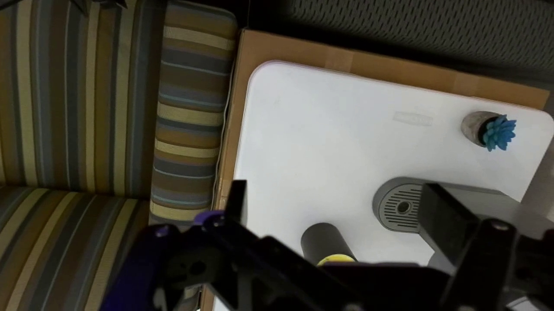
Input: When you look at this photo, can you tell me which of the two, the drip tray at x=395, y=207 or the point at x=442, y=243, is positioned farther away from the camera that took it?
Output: The drip tray at x=395, y=207
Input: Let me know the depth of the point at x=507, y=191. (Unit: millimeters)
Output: 667 mm
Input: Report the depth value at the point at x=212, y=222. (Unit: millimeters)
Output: 113 mm
